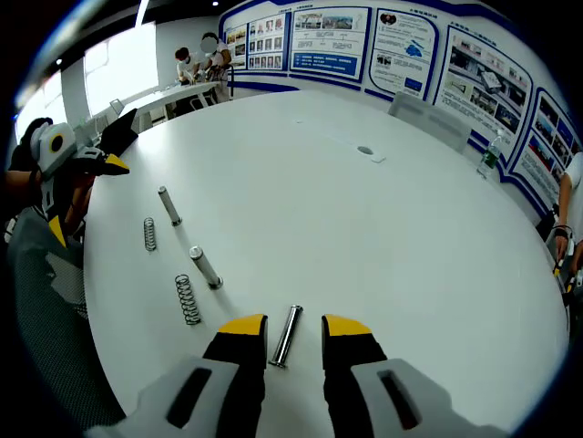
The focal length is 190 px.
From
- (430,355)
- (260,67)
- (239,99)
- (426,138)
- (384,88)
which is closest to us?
(430,355)

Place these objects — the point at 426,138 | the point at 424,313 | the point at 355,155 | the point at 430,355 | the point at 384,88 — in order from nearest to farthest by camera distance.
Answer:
the point at 430,355
the point at 424,313
the point at 355,155
the point at 426,138
the point at 384,88

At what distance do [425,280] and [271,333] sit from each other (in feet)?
0.616

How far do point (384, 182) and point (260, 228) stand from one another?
0.239 metres

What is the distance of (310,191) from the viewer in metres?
0.282

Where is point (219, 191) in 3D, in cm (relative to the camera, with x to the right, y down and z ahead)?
(-11.3, -5.1, 27.2)

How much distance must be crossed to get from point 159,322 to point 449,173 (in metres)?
0.680

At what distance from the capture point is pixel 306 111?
586 millimetres

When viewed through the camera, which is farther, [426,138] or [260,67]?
[260,67]

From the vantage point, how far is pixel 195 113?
59.3 cm

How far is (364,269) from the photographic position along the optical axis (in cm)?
19.8

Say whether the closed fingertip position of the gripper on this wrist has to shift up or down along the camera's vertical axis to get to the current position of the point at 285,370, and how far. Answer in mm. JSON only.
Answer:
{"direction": "down", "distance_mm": 59}

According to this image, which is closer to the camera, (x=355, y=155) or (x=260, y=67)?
(x=355, y=155)

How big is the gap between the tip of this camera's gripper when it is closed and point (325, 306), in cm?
5.3

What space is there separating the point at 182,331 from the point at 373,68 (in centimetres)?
236.1

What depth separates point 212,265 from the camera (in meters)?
0.190

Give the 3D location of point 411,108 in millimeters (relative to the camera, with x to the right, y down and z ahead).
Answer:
(562, -564, 675)

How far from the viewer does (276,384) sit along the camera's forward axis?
11.8 cm

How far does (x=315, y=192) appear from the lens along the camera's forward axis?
28.1 centimetres

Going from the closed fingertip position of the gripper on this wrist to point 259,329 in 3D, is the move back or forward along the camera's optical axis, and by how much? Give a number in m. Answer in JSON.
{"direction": "back", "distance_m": 0.038}

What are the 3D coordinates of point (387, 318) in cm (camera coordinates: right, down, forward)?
(9.3, 9.3, 16.1)

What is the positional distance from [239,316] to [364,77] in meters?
2.352

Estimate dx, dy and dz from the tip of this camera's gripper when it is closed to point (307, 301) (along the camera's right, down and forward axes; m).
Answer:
(0.008, 0.011, 0.047)

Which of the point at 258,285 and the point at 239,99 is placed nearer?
the point at 258,285

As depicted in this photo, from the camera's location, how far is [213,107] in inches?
25.09

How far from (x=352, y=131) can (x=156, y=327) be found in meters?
0.590

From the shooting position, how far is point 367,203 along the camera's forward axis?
0.273 m
